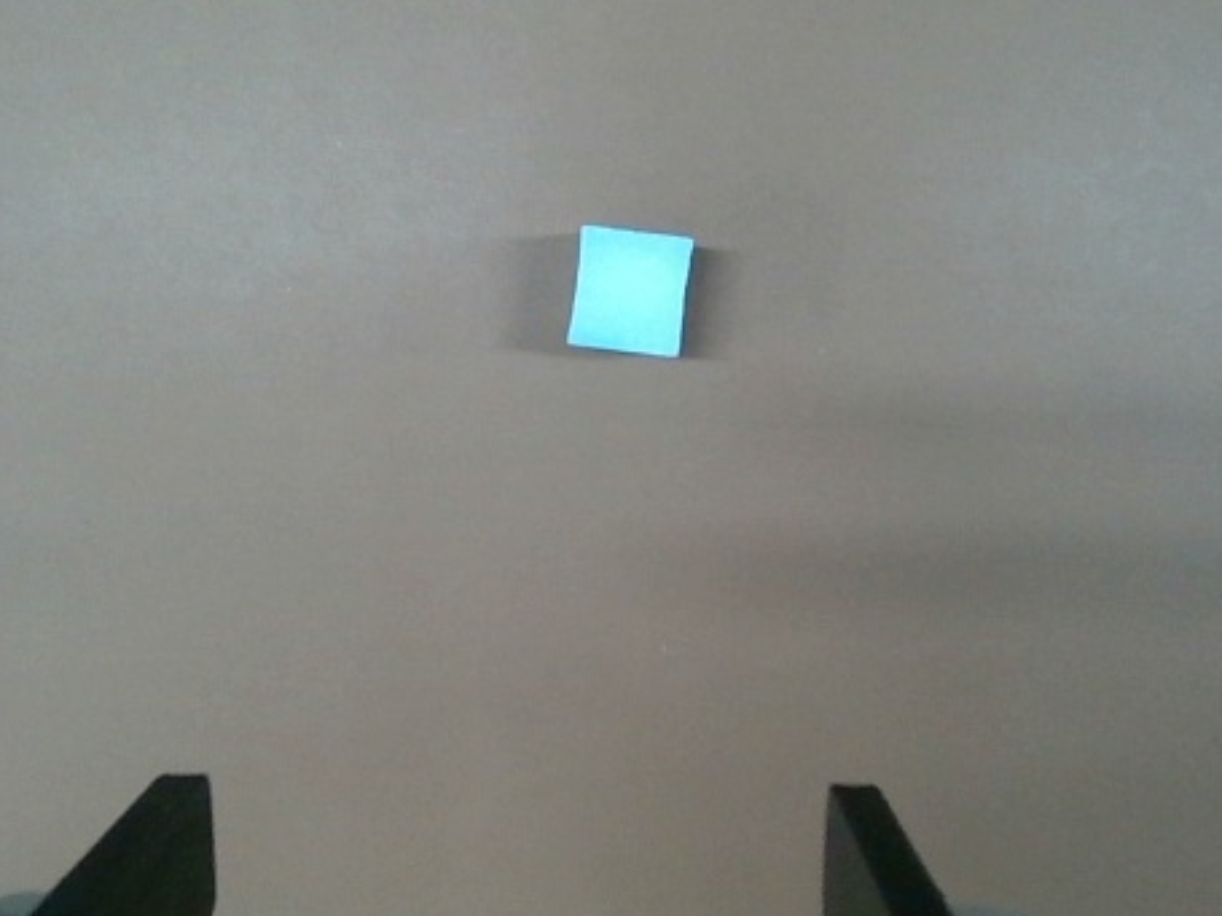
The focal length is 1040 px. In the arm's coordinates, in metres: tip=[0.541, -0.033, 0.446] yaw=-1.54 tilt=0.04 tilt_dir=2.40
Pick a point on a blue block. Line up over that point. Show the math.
Blue block: pixel (632, 288)
Where the gripper would land: (589, 467)
Error right in the picture ≈ 0.026 m
Error up in the picture ≈ 0.101 m
Picture right, in the arm's axes = (cos(yaw), sin(yaw)) = (cos(-1.54), sin(-1.54)) = (0.031, -1.000)
Picture up, in the arm's axes = (-sin(yaw), cos(yaw)) = (1.000, 0.031)
Move = error right · picture right + error up · picture up = 0.026 · (0.031, -1.000) + 0.101 · (1.000, 0.031) = (0.102, -0.023) m
Target = tip + move = (0.541, -0.033) + (0.102, -0.023) = (0.643, -0.056) m
Distance to move = √(0.102² + (-0.023)²) = 0.105 m
Lined up already (within 0.02 m)? 0.105 ≥ 0.02, so no
